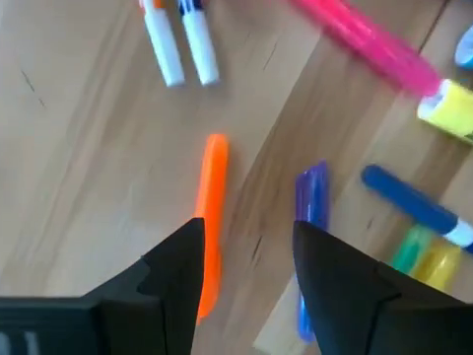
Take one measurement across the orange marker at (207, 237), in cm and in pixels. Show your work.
Actual size ≈ 9.2 cm
Edges: (202, 319), (215, 134)
Size in the image = √((215 - 202)² + (319 - 134)²) = 185 px
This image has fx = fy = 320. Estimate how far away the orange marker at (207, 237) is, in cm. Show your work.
Distance = focal length × actual size / size in the image = 320 × 9.2 / 185 = 15.9 cm
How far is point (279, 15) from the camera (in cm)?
14.2
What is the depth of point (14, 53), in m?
0.147
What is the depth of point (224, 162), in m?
0.147
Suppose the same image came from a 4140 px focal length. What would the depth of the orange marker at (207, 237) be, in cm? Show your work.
Distance = focal length × actual size / size in the image = 4140 × 9.2 / 185 = 205.9 cm
